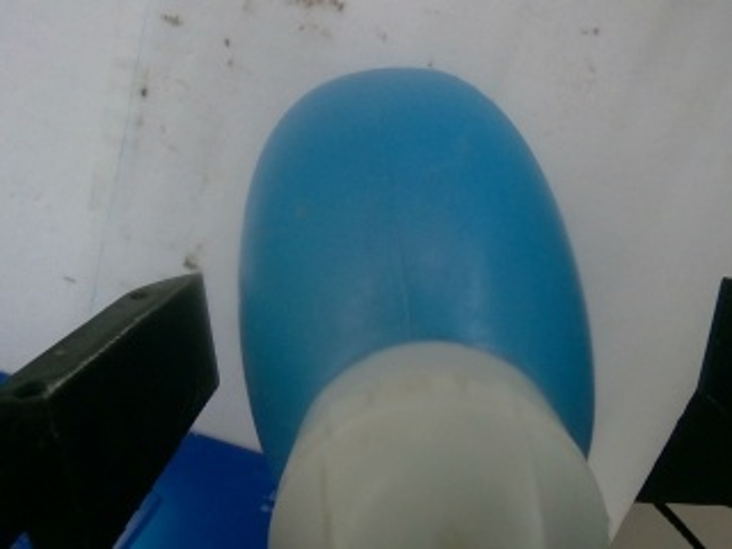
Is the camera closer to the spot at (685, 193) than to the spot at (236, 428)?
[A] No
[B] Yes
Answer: [B] Yes
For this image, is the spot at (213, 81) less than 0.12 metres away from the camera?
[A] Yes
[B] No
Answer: [B] No
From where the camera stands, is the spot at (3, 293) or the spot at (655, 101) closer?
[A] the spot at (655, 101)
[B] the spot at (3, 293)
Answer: [A] the spot at (655, 101)
